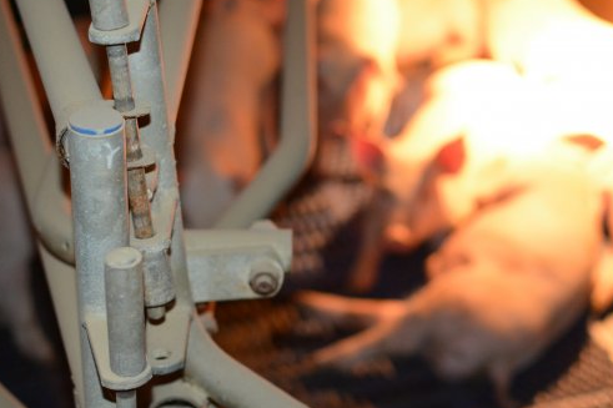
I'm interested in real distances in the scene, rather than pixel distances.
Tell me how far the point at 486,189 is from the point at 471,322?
57 cm

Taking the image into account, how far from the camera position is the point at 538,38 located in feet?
10.1

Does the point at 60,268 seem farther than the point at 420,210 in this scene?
No

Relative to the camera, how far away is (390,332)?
7.48 ft

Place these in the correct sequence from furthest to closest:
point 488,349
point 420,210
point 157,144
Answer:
1. point 420,210
2. point 488,349
3. point 157,144

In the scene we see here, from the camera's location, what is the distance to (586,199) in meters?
2.52

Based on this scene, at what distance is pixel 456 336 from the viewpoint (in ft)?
7.11

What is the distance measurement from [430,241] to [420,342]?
18.6 inches

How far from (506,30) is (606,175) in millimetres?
786

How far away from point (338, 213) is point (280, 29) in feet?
2.15

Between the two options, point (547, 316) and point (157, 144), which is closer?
point (157, 144)

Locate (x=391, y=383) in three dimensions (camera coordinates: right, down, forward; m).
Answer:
(0.20, 0.42, 2.27)

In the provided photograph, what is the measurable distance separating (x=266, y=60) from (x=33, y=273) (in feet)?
3.13

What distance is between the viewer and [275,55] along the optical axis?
2880mm

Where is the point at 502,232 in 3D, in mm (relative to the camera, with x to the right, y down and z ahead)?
(476, 70, 2334)

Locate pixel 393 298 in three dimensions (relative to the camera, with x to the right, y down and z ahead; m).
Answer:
(0.23, 0.25, 2.54)

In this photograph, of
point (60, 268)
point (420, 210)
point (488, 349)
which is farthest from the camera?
point (420, 210)

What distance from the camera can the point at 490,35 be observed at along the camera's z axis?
3.34 metres

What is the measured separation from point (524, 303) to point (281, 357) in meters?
0.59

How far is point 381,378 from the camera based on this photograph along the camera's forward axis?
7.49 feet

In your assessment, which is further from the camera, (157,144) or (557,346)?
(557,346)

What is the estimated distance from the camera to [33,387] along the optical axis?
2.20m

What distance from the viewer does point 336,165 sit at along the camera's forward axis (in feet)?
9.66
